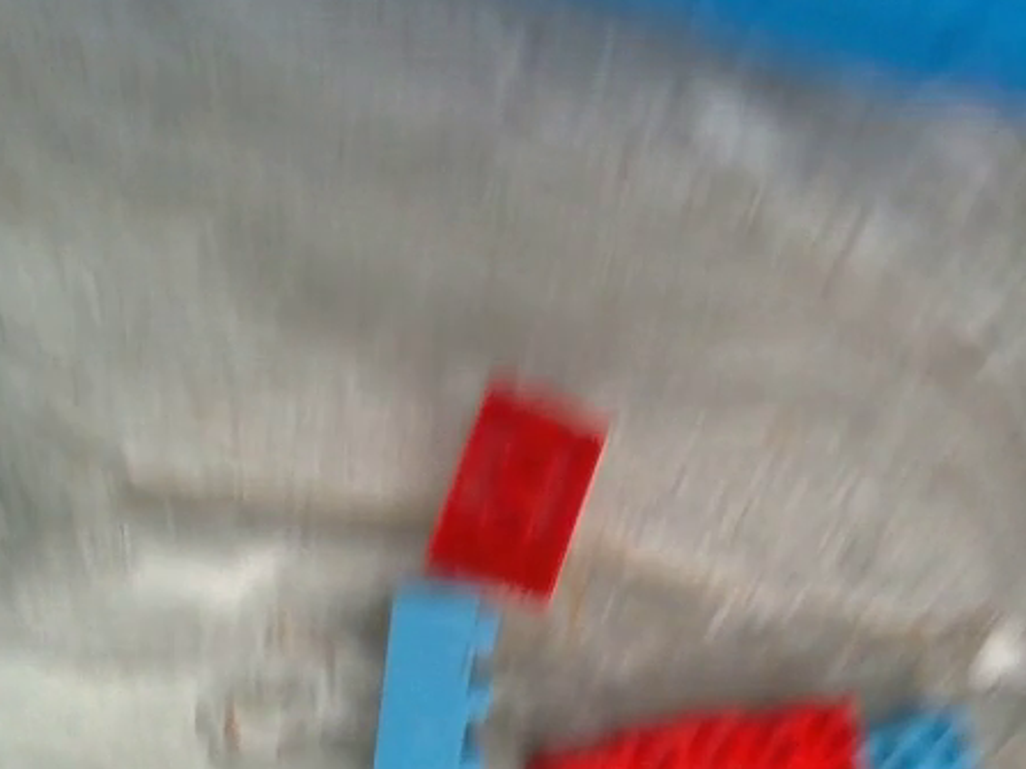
Is the square red plastic brick seen at [531, 457] down or up from the blue brick seen at [444, 630] as it appears in the image? Answer in JSON.
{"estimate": "up"}
Fingers open to 5 centimeters. Is the square red plastic brick seen at [531, 457] too wide for them? Answer in JSON.
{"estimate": false}
